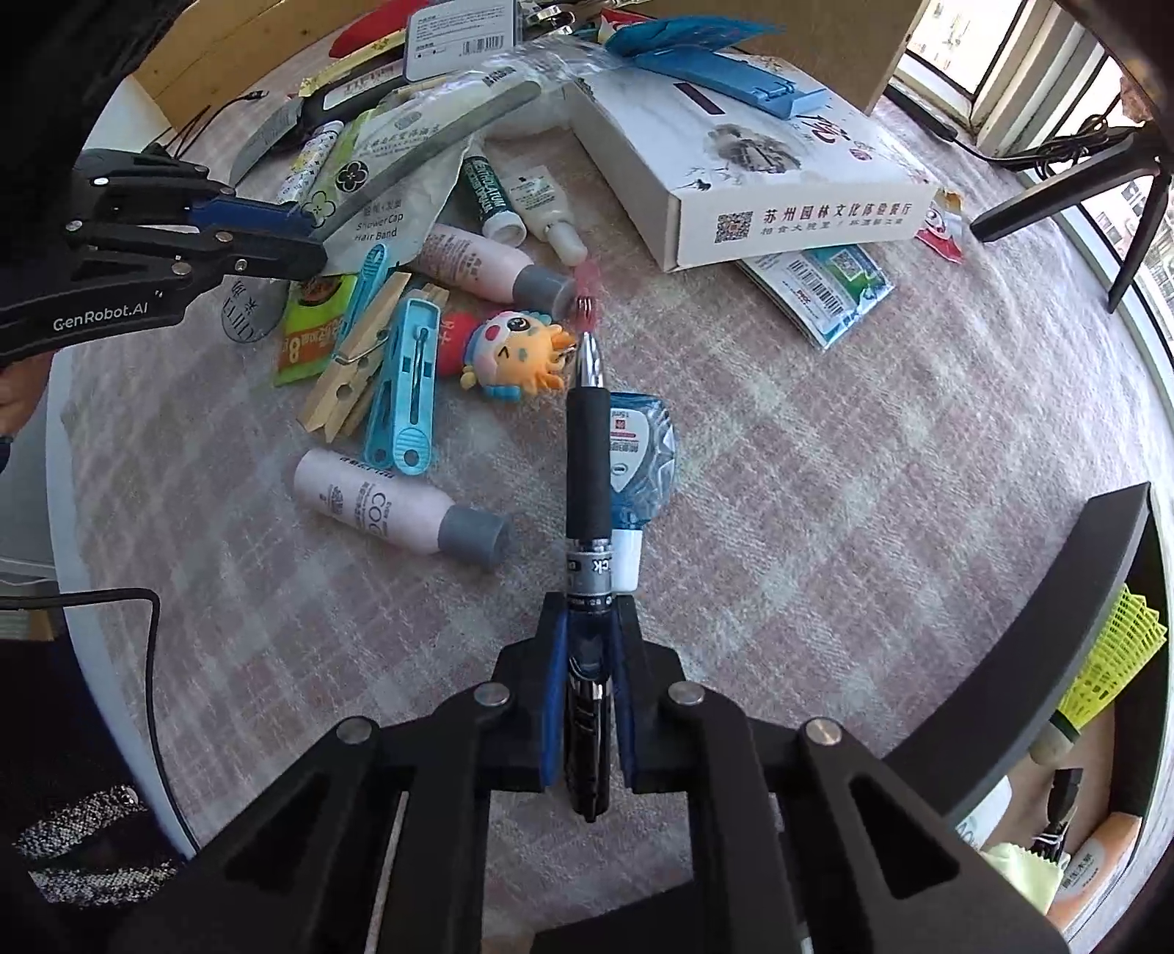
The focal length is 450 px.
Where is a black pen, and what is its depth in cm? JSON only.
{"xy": [588, 398], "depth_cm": 11.2}
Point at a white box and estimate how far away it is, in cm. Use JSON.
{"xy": [715, 180], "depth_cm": 10.2}
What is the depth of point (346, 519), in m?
0.122
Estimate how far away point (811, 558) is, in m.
0.128
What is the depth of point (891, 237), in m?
0.129
